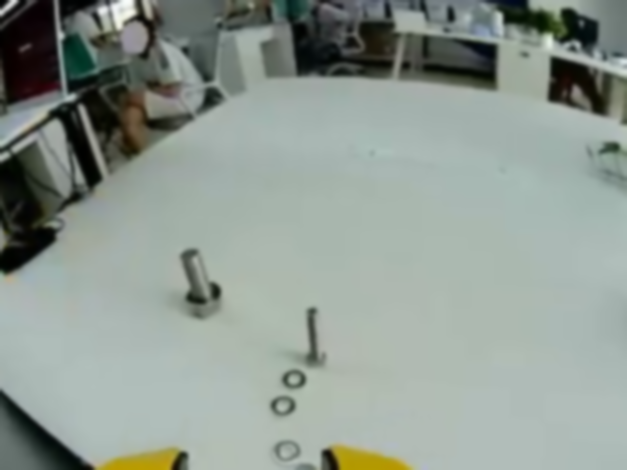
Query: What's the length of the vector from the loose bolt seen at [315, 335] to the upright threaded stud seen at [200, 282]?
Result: ~5.1 in
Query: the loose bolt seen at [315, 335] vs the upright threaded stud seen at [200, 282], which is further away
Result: the upright threaded stud
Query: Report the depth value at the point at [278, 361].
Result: ~12.5 in
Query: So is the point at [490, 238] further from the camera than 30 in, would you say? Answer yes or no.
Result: no
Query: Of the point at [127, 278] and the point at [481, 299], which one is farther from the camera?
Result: the point at [127, 278]
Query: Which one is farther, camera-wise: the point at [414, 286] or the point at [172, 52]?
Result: the point at [172, 52]
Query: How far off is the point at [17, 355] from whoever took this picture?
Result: ~12.7 in
